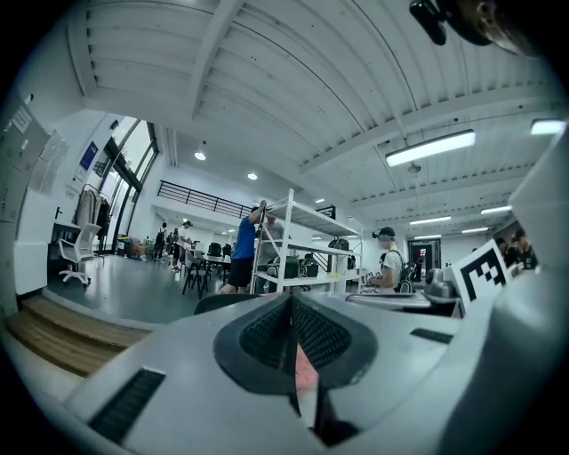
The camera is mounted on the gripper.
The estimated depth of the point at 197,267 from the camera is 209.1 centimetres.
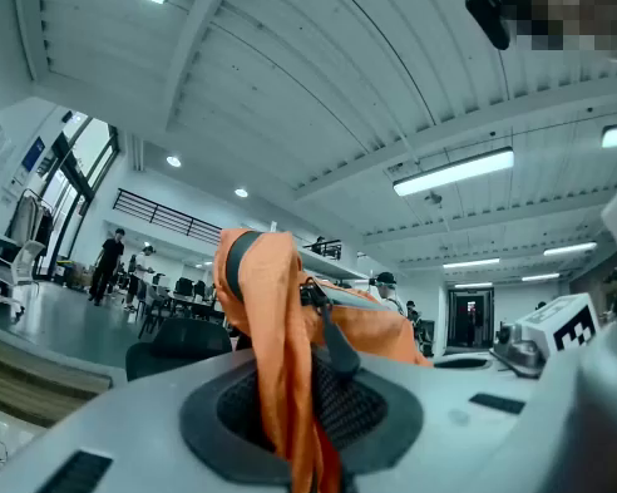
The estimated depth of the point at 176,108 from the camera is 139.5 centimetres.
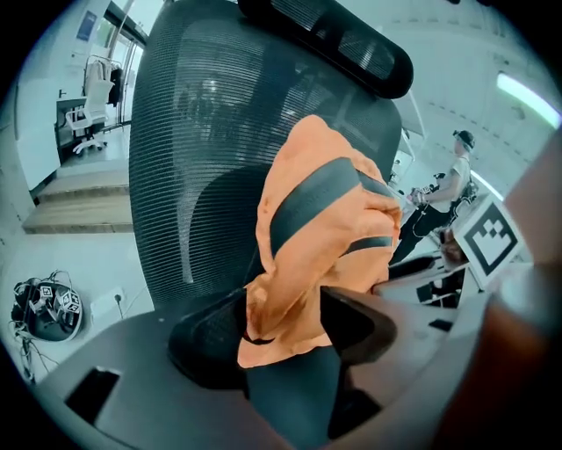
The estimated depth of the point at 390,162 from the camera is 27.1 centimetres.
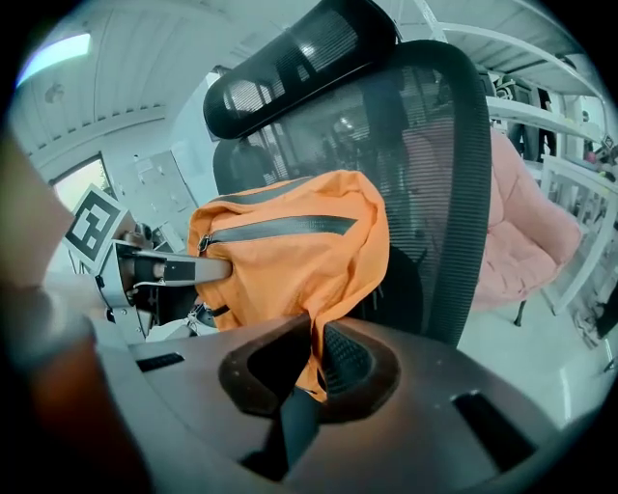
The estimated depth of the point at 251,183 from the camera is 27.7 centimetres.
